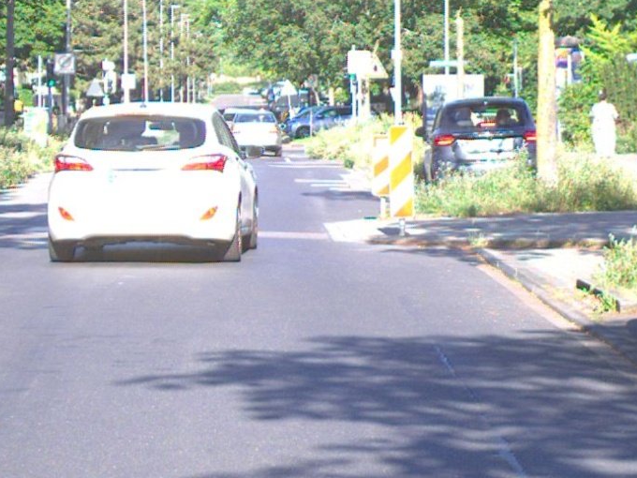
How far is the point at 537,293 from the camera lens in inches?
1017

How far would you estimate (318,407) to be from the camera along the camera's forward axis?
1601 centimetres

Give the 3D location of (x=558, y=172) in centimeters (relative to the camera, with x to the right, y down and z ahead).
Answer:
(318, -87, 4265)

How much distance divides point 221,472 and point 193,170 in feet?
51.4

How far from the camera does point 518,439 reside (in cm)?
1493

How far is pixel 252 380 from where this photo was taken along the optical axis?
17.6m

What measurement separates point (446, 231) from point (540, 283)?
26.2ft

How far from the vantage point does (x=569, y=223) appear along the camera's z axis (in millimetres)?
36307

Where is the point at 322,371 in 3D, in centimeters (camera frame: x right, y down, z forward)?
(2, 74, 1801)

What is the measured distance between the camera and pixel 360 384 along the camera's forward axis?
56.1ft

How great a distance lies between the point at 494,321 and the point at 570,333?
2.91ft

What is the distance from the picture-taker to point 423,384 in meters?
17.3

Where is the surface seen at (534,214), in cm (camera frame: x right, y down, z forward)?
(262, -30, 3893)

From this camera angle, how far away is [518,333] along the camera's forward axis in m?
21.1

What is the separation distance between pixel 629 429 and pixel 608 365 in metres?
3.34

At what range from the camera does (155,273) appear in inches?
1062
